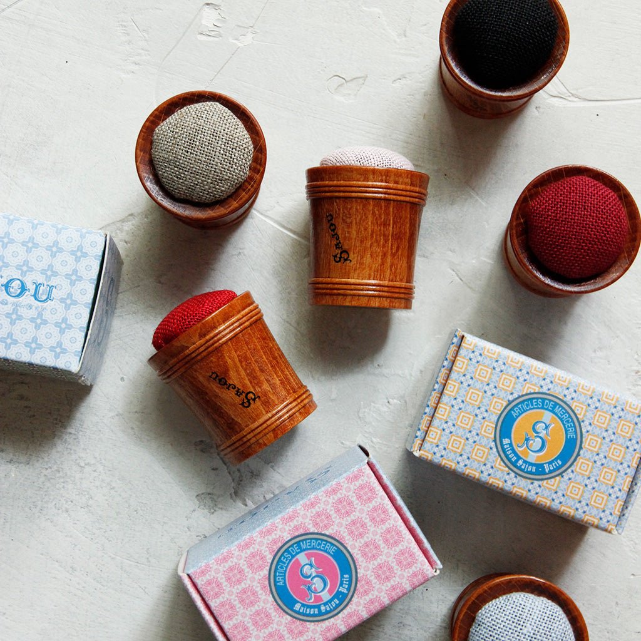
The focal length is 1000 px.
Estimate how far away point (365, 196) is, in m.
0.339
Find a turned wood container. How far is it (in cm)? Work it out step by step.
Pixel: (236, 379)
Opposite edges: (196, 325), (276, 437)
Size in pixels = sqrt((276 - 196)^2 + (437 - 325)^2) = 138 px
Actual size: about 4.8 cm
Depth = focal length * actual size / size in pixels = 1000 * 4.8 / 138 = 34.8 cm
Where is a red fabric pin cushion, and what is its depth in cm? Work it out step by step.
Pixel: (577, 227)
Opposite edges: (539, 193), (614, 261)
Size in pixels = sqrt((614 - 539)^2 + (261 - 193)^2) = 101 px
Actual size: about 3.4 cm
Depth = focal length * actual size / size in pixels = 1000 * 3.4 / 101 = 33.7 cm
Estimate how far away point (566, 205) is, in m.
0.340
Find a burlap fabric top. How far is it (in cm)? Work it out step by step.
Pixel: (201, 153)
Opposite edges: (156, 171), (247, 133)
Size in pixels = sqrt((247 - 156)^2 + (171 - 133)^2) = 99 px
Actual size: about 3.4 cm
Depth = focal length * actual size / size in pixels = 1000 * 3.4 / 99 = 34.3 cm
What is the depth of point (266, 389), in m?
0.346
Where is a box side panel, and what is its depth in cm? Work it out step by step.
Pixel: (273, 508)
Opposite edges: (186, 563), (362, 452)
Size in pixels = sqrt((362 - 186)^2 + (563 - 452)^2) = 208 px
Actual size: about 7.1 cm
Depth = focal length * actual size / size in pixels = 1000 * 7.1 / 208 = 34.1 cm
